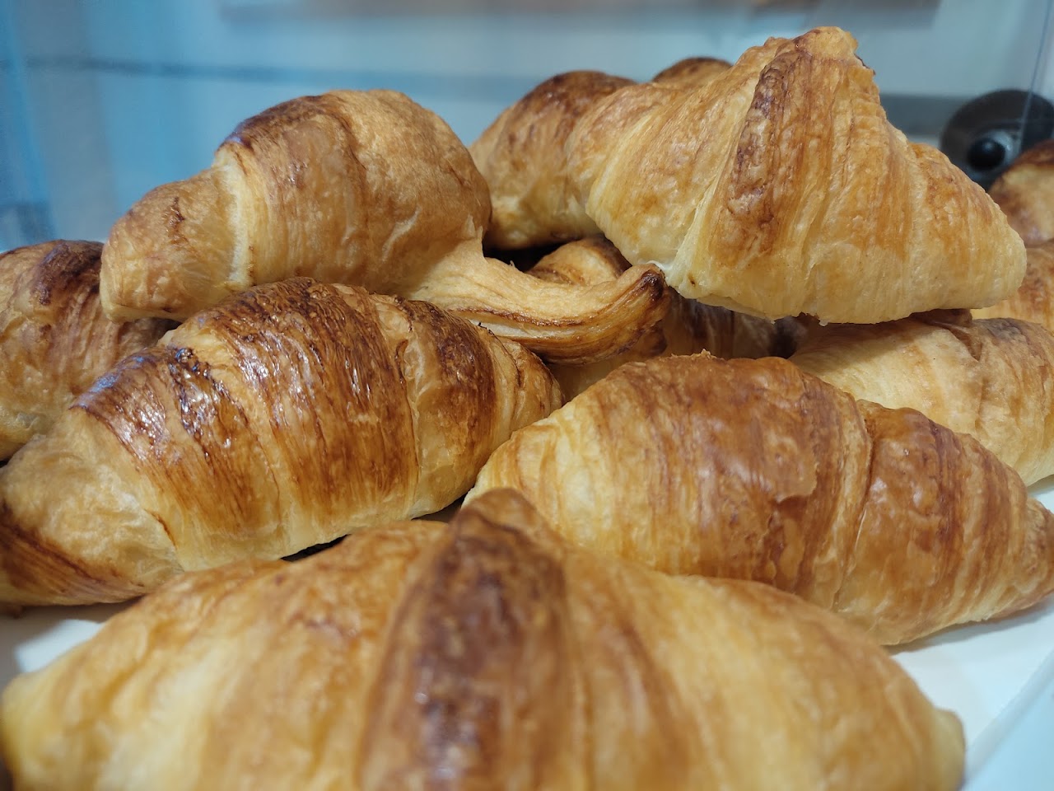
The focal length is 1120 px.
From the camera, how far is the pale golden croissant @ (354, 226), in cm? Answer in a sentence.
In this image, the depth of the pale golden croissant @ (354, 226) is roughly 27.9 cm.
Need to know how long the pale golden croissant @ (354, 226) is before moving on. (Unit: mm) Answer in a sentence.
The estimate for the length of the pale golden croissant @ (354, 226) is 130 mm.
